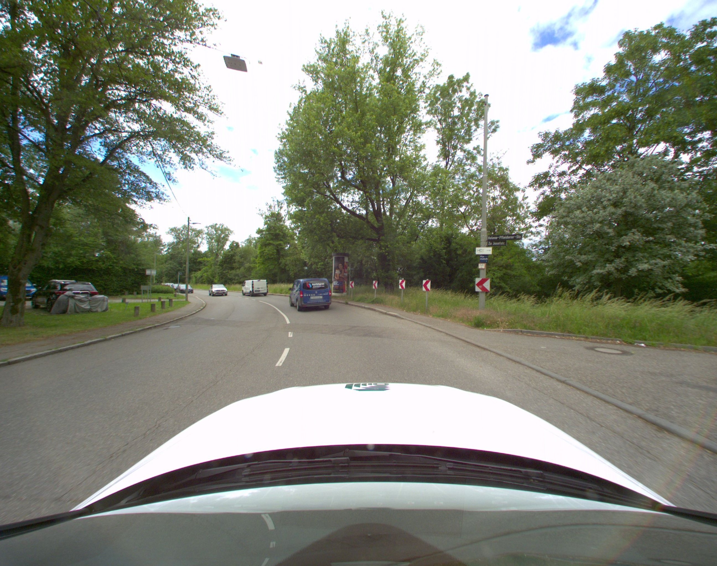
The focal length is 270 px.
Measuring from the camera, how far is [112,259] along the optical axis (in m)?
26.8

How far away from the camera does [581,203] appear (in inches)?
450

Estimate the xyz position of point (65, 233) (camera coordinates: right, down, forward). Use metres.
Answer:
(-11.35, -1.79, 10.20)

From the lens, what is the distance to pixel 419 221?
56.2 feet

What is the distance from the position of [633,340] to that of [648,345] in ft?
0.93

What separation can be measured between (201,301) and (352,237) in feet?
56.1

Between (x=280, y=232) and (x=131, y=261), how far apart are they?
69.3 feet

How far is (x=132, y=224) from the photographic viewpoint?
36.9 feet

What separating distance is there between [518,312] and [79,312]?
20.6m

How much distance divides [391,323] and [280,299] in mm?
18609

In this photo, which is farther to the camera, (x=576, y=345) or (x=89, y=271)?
(x=89, y=271)

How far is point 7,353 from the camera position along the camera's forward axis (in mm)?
6407

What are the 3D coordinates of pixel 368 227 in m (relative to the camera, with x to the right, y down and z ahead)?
(0.38, -4.39, 22.27)

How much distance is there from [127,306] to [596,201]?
27.1 meters

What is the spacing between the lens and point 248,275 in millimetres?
55809

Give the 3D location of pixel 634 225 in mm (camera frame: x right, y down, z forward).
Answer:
(11743, -2393, 11602)

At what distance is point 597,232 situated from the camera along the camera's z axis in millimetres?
11241

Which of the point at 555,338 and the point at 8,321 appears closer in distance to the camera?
the point at 555,338

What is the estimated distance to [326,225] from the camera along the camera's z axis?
19.0 meters

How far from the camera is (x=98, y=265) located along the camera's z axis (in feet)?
84.3

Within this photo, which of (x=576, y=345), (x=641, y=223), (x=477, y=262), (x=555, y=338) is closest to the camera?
(x=576, y=345)

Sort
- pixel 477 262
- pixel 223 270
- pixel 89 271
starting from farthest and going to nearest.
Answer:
pixel 223 270 → pixel 89 271 → pixel 477 262

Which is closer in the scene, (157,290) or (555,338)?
(555,338)
